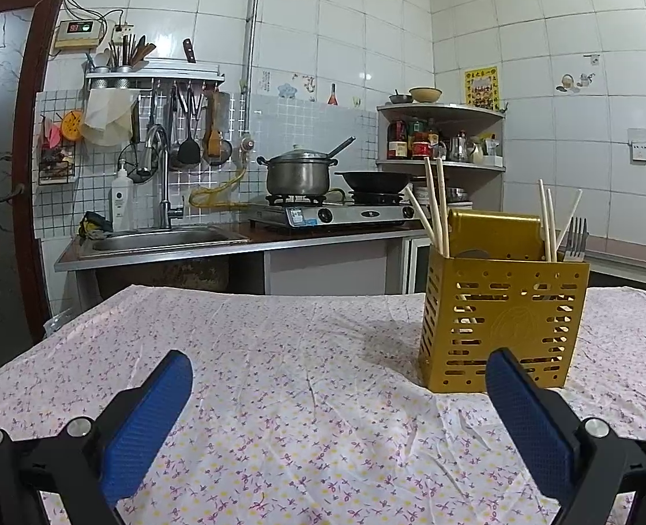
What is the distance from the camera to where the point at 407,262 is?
143.4cm

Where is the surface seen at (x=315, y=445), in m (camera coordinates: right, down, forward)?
(-0.007, 0.136, 0.242)

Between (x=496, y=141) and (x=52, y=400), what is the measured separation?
85.51 inches

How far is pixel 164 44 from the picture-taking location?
123.9cm

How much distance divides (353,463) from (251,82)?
64.95 inches

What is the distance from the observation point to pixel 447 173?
2.20m

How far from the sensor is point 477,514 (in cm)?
16.3

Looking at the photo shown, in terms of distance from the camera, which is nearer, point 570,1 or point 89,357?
point 89,357

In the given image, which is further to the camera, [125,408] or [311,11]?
[311,11]

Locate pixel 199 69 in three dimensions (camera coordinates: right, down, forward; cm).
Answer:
(-54.9, -84.0, 133.3)

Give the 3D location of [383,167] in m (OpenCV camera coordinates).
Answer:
(0.356, -0.563, 2.043)

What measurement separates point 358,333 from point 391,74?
2016 mm

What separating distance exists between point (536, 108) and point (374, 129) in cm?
97.4

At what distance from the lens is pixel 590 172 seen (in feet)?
4.64

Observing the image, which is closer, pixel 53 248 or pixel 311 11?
pixel 53 248

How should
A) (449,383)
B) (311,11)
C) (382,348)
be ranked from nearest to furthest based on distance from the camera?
(449,383) → (382,348) → (311,11)

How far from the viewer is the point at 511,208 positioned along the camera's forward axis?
6.104ft

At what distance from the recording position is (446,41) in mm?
2016

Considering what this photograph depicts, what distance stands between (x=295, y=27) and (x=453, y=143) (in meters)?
1.08

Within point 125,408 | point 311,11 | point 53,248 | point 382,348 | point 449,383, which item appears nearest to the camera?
point 125,408

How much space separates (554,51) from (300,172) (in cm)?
160.9

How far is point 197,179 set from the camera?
1.42 meters

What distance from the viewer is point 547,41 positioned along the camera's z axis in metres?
1.43
